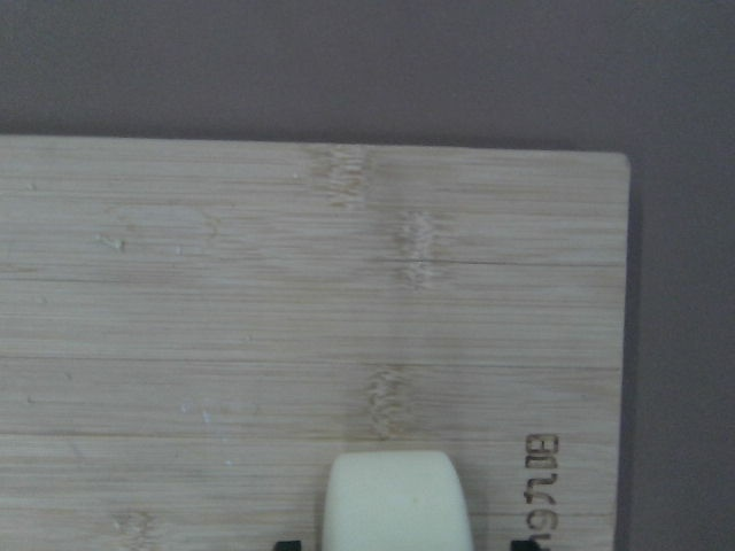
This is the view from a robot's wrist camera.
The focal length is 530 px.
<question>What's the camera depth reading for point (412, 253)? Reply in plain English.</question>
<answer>Close to 156 mm.</answer>
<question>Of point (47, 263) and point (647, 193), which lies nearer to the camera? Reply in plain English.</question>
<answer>That's point (47, 263).</answer>
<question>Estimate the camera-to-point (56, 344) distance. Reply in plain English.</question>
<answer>The camera is 152 mm from point (56, 344).</answer>
